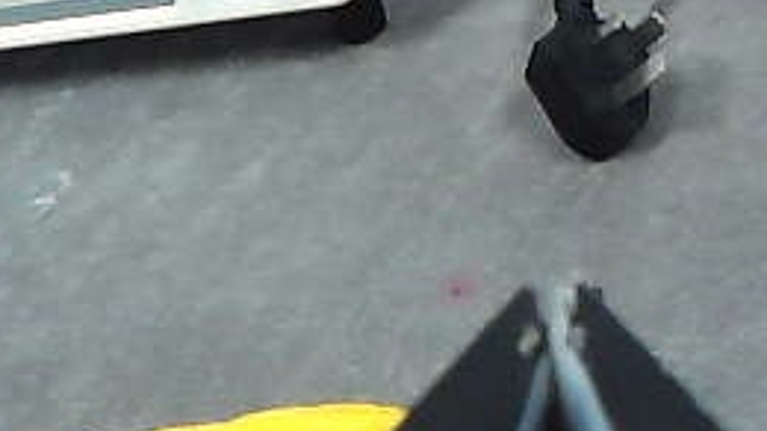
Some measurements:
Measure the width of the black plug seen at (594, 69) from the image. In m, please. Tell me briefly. Side to side, the width of the black plug seen at (594, 69) is about 0.032 m.
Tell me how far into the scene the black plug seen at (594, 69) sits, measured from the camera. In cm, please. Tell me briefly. Along the camera's viewing axis, the black plug seen at (594, 69) is 34.7 cm out.
